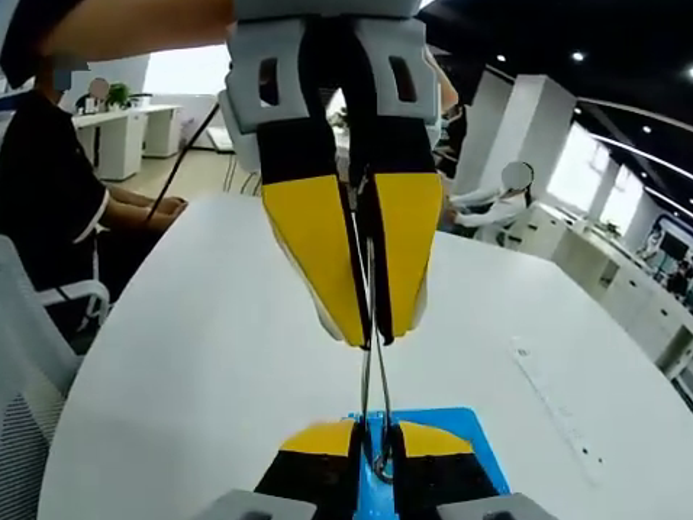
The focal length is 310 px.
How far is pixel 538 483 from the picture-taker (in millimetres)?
211

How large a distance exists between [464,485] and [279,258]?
46.5 centimetres

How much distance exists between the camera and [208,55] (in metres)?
3.42

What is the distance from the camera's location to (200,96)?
12.159ft

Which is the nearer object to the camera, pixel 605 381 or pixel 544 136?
pixel 605 381

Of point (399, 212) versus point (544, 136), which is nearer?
point (399, 212)

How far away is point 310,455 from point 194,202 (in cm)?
66.4

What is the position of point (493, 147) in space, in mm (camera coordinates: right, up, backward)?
(2204, 1794, -4102)

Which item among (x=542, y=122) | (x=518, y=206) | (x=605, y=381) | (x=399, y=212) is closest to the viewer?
(x=399, y=212)

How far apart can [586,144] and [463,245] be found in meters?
5.27

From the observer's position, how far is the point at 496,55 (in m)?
3.45

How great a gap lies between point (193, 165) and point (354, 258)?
4116 mm

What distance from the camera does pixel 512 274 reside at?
728 mm

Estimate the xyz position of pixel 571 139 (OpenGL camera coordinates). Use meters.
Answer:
(3.667, 2.135, -3.812)

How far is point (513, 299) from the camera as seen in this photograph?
1.934 ft

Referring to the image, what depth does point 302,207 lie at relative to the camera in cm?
7.8

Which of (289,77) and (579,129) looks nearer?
(289,77)

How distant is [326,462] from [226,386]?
0.23 meters

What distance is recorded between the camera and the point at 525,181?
2.07 metres

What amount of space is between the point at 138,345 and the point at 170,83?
16.135 ft

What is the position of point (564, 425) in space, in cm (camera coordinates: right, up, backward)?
(29.0, -22.0, -29.0)

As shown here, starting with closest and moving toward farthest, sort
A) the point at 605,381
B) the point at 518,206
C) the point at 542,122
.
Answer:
the point at 605,381 → the point at 518,206 → the point at 542,122

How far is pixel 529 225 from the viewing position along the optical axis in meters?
3.38
